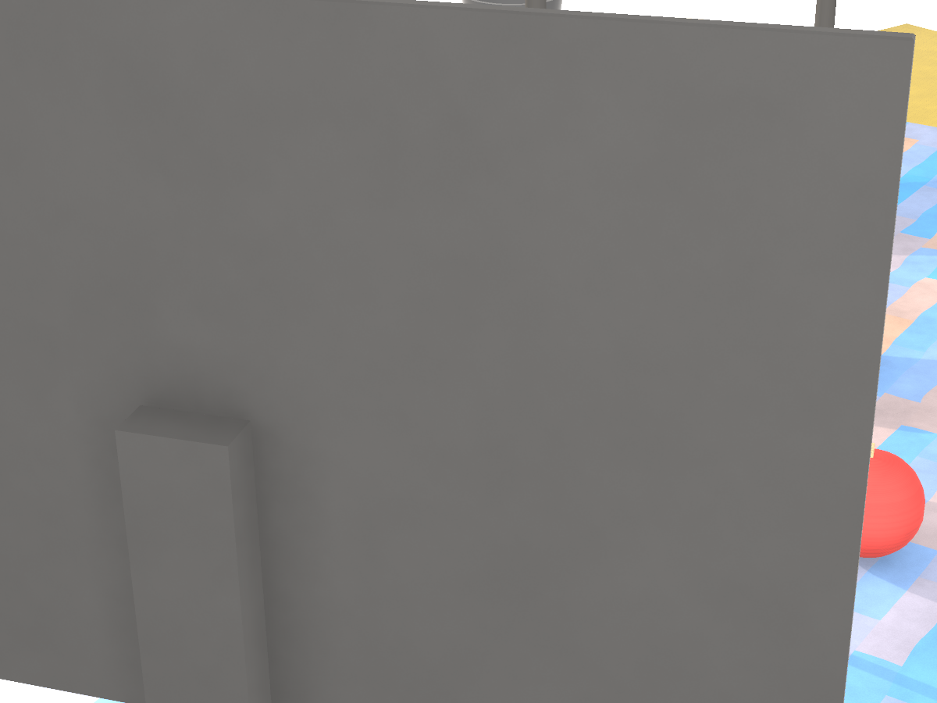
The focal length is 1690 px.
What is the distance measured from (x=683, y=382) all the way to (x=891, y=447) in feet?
2.179

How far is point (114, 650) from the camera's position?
851 mm

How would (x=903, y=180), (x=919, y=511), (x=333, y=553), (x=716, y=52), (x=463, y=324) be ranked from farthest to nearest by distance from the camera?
(x=903, y=180), (x=919, y=511), (x=333, y=553), (x=463, y=324), (x=716, y=52)

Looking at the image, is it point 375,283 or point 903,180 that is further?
point 903,180

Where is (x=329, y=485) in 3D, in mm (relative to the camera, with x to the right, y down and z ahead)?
(-63, 61, 769)

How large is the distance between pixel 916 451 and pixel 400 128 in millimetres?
743

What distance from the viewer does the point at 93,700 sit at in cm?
103.5

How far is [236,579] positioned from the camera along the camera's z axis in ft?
2.540

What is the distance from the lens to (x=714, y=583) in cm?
73.2

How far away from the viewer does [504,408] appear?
72.5cm

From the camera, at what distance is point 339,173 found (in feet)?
2.299

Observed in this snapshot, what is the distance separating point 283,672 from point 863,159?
1.249 ft

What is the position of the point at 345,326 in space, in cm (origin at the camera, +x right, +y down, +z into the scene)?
(-5.3, -1.1, 73.1)

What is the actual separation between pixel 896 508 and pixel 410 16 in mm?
608

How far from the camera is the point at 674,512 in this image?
72.3 centimetres

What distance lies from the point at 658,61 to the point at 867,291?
12.0 cm

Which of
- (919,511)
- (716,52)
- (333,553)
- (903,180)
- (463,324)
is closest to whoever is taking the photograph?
(716,52)

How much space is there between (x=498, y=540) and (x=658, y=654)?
0.288 ft

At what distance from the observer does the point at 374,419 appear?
2.452 feet

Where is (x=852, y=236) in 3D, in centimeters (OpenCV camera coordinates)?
(14.7, -4.4, 64.8)

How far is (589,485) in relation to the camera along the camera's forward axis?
72.9 cm

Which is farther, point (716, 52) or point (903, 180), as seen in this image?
point (903, 180)

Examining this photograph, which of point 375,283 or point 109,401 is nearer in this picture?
point 375,283
